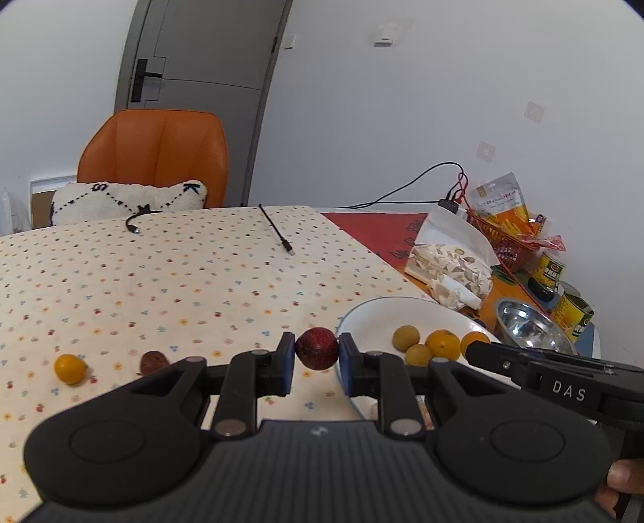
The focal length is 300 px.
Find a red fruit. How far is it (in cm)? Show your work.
Location: (316, 347)
Endpoints: (306, 330), (330, 366)
Size in pixels = √((330 − 306)² + (366 − 330)²) = 43 px
Physical size ≈ 2.1 cm
Distance from the camera = focal length × physical size / size in pixels = 300 × 2.1 / 43 = 14.7 cm
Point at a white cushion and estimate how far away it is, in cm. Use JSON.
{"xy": [75, 202], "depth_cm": 57.3}
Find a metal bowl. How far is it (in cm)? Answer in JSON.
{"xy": [522, 326], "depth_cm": 34.5}
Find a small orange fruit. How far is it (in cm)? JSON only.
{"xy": [443, 344], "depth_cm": 26.5}
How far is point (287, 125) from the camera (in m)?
1.441
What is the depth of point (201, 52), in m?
1.185
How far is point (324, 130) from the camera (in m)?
1.238
